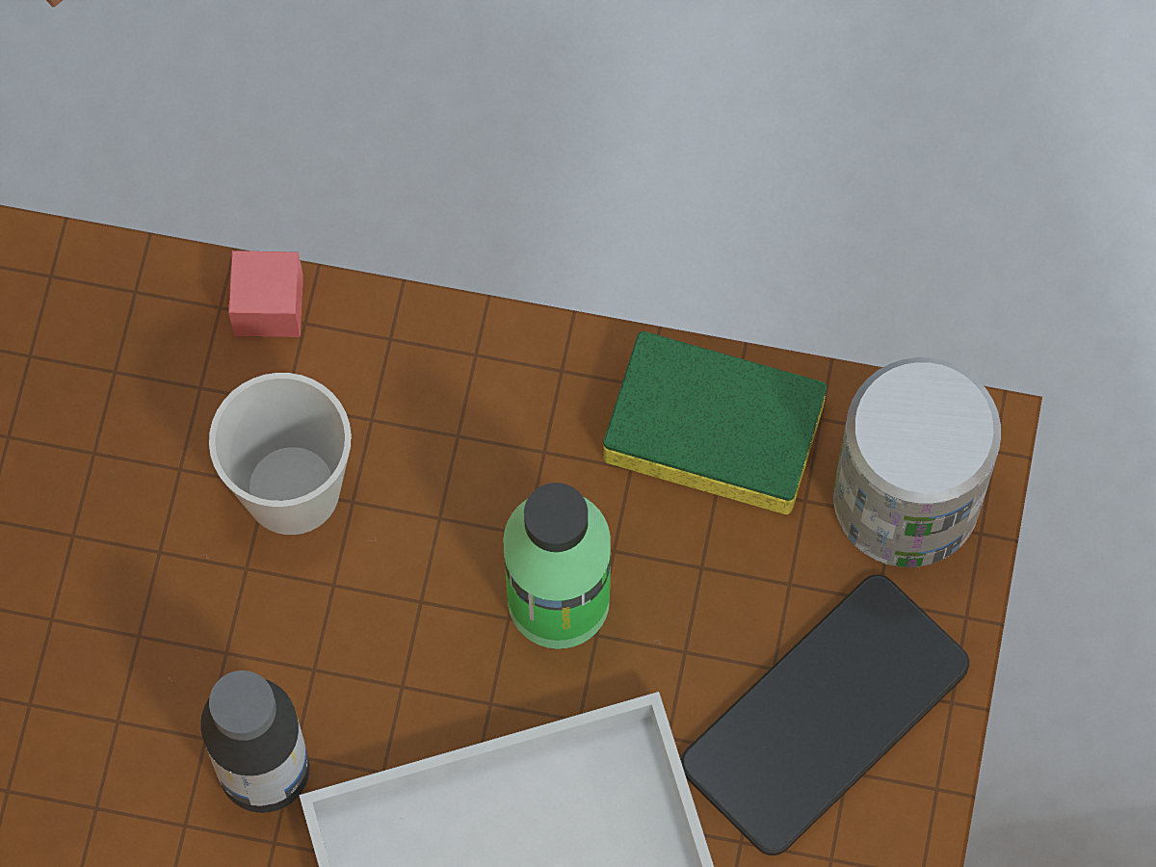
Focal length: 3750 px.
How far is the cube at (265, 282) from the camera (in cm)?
192.0
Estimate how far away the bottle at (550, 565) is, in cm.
178.6
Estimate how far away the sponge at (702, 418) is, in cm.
186.6
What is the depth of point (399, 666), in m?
1.863
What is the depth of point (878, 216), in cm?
269.1
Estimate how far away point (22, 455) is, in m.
1.900
